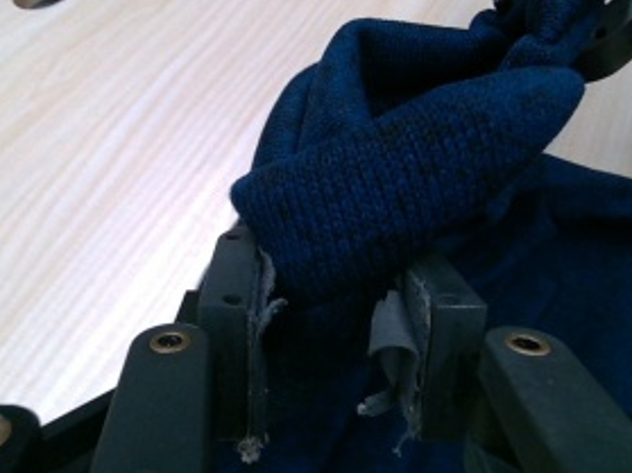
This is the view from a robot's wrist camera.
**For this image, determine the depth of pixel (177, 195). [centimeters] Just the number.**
25.4

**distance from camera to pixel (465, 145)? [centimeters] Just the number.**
8.9

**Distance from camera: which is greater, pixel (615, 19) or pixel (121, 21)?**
pixel (121, 21)

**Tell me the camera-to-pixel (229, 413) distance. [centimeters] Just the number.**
7.8

